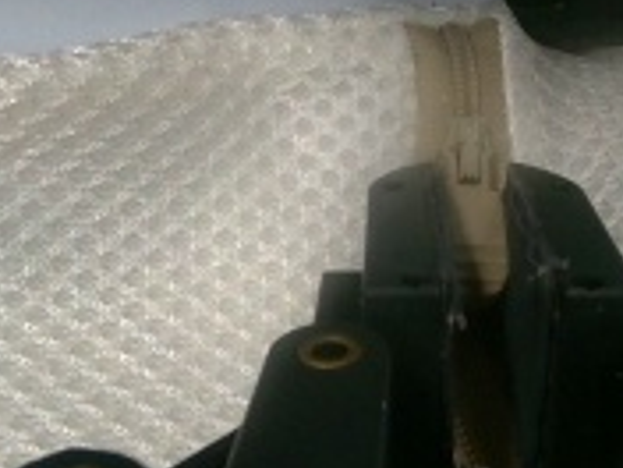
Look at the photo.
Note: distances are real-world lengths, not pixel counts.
1. Measure the straight-line distance from pixel 313,405 to pixel 617,203.
7 cm.
2. Which is closest to the camera between pixel 313,405 and pixel 550,132?
Pixel 313,405.
3. From where the camera stands, is pixel 115,108 or pixel 387,324 closer?
Pixel 387,324.
4. Check: pixel 380,12 nearer than 5 cm to camera?
No.
